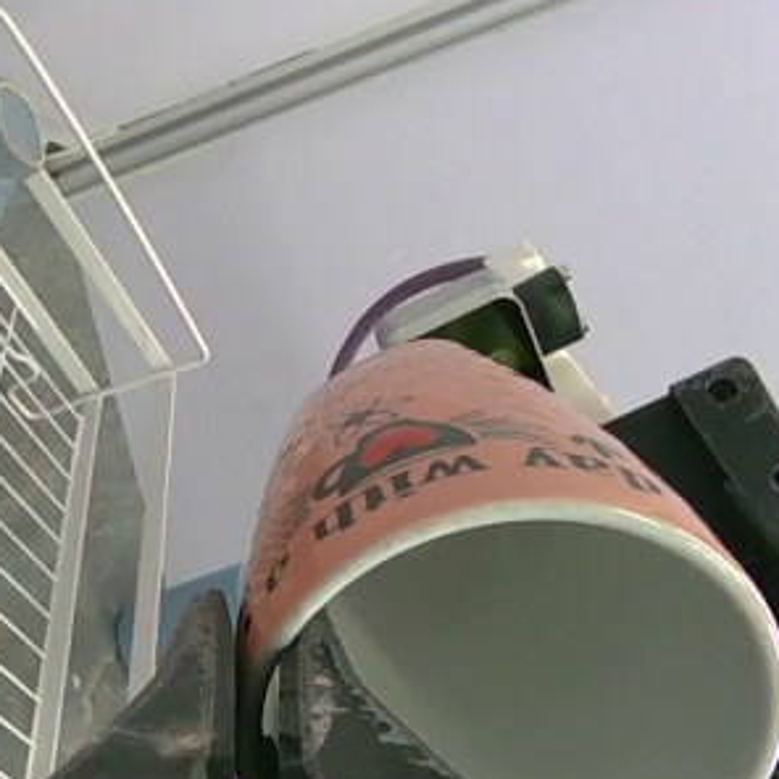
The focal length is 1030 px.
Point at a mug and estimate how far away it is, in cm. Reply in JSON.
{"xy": [532, 601], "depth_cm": 16.8}
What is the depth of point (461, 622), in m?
0.175
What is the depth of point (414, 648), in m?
0.175
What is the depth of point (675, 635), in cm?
14.4
